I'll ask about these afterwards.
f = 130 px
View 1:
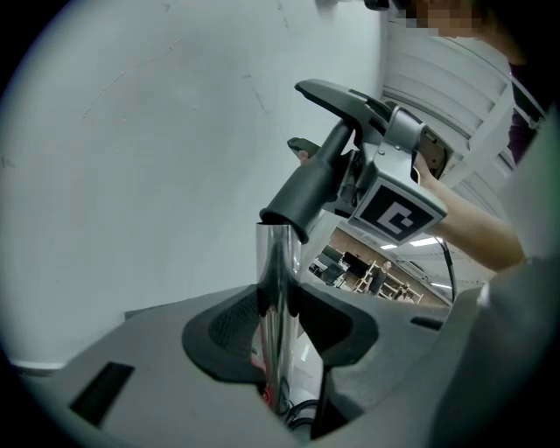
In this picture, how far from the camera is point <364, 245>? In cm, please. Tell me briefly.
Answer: About 501.5 centimeters.
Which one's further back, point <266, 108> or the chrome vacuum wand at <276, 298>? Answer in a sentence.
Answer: That would be point <266, 108>.
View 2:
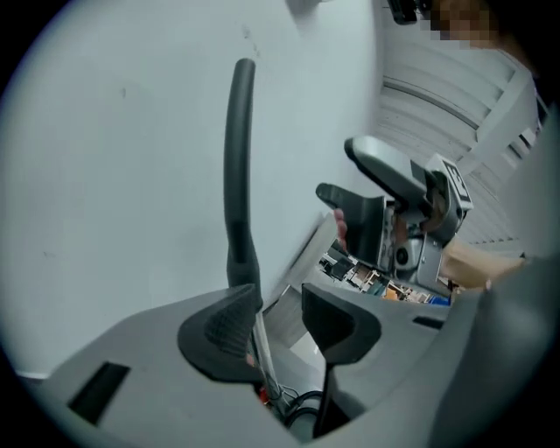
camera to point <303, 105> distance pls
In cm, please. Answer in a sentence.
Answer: Its depth is about 28.4 centimeters.
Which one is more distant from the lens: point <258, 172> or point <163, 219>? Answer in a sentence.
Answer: My answer is point <258, 172>.
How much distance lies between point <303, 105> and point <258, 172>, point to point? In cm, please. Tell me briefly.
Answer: Best guess: 22.7 centimeters.
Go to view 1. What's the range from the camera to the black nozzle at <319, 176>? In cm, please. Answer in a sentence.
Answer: It's 9.7 centimeters away.
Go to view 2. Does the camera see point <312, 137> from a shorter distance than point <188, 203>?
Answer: No.
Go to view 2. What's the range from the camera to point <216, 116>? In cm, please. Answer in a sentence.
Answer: I'd say 16.5 centimeters.
